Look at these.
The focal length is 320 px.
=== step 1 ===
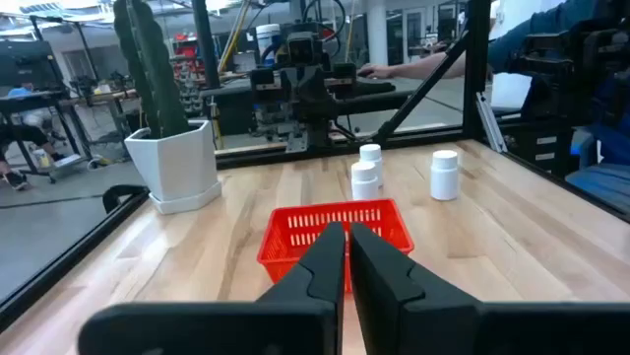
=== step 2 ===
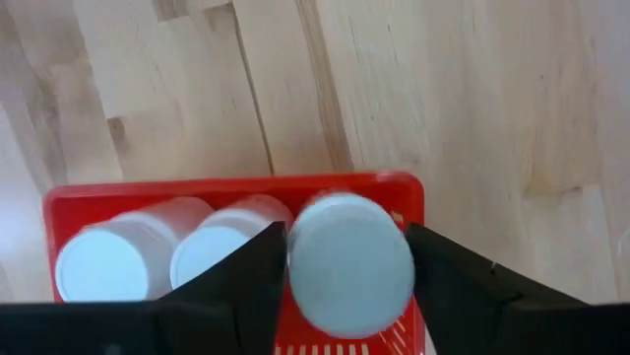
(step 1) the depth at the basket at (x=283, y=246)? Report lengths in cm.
39.4 cm.
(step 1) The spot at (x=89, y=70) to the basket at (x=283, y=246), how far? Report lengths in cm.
405.2 cm or so.
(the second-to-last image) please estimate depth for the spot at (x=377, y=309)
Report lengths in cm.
The depth is 7.1 cm.
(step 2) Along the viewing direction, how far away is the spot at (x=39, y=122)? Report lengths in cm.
The camera is 18.8 cm from the spot at (x=39, y=122).
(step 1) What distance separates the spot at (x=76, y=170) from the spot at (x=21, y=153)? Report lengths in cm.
I'd say 52.0 cm.
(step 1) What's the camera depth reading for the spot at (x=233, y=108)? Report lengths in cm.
Estimated at 114.6 cm.
